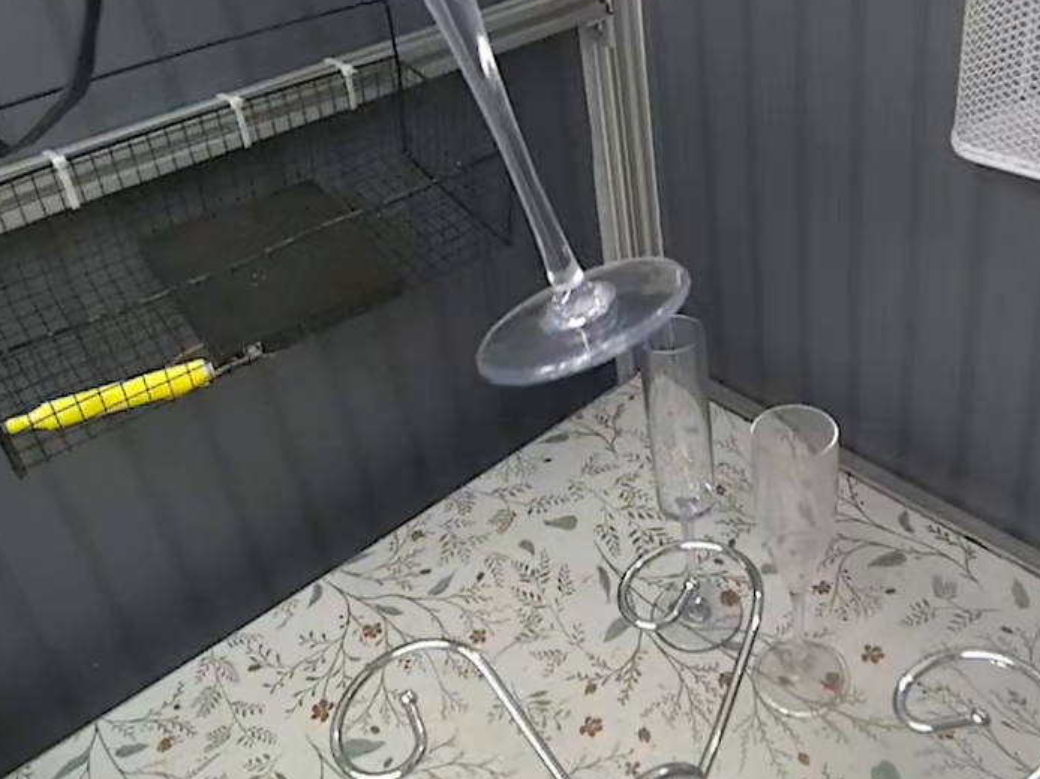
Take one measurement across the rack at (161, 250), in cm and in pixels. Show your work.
Actual span ≈ 22.0 cm
Opposite edges: (135, 66), (267, 357)
Apparent span = √((267 − 135)² + (357 − 66)²) = 320 px
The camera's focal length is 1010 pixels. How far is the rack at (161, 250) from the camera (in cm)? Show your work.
Distance = focal length × actual span / apparent span = 1010 × 22.0 / 320 = 69.4 cm
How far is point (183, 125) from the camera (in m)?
0.72
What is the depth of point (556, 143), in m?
0.97
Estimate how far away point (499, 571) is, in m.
0.86
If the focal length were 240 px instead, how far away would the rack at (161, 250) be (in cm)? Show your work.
Distance = focal length × actual span / apparent span = 240 × 22.0 / 320 = 16.5 cm
